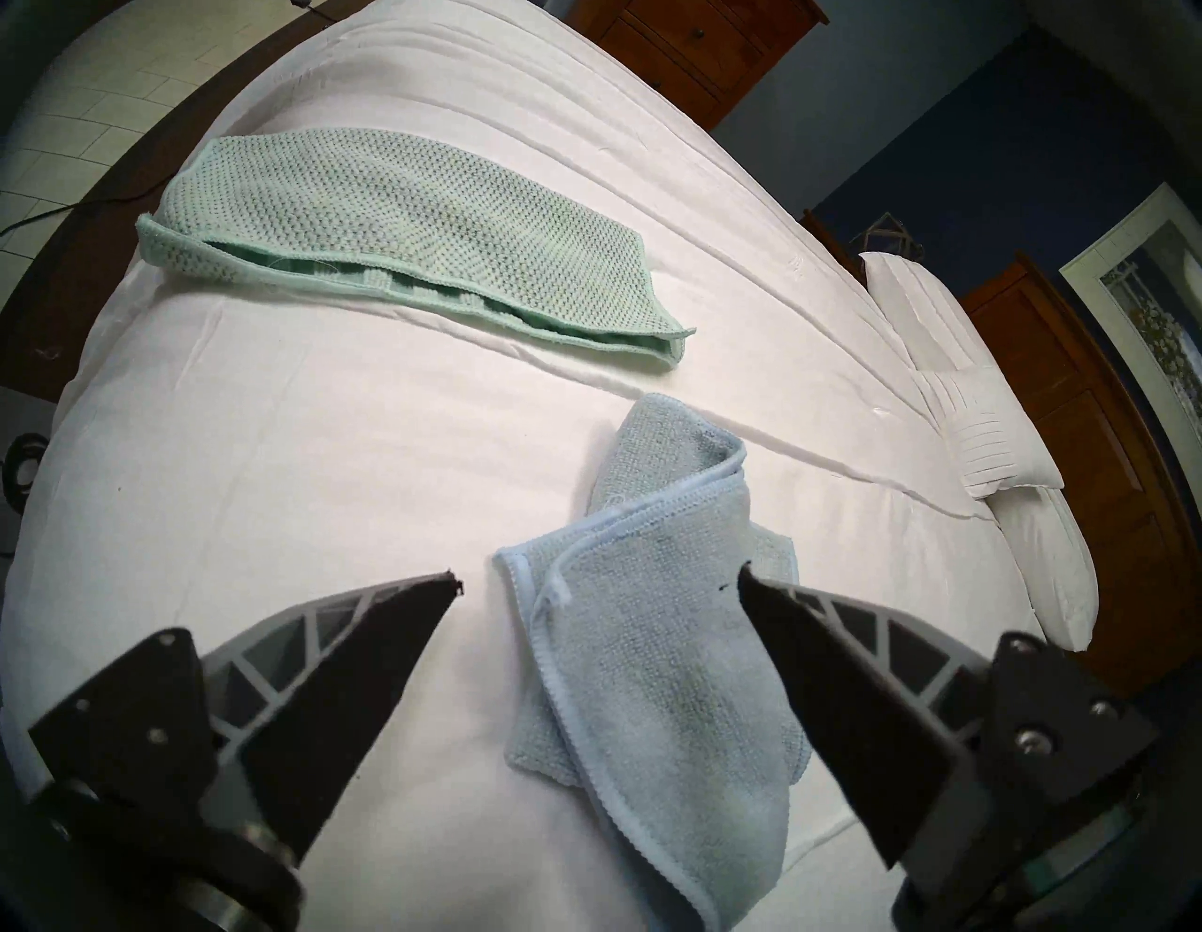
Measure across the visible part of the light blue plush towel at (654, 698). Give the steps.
Real size ≈ 16.5 cm
Endpoints: (631, 408), (669, 884)
Size in the image = √((669 − 631)² + (884 − 408)²) = 478 px
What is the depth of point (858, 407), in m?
0.502
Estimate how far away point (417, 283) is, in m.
0.188
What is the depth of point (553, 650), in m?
0.126
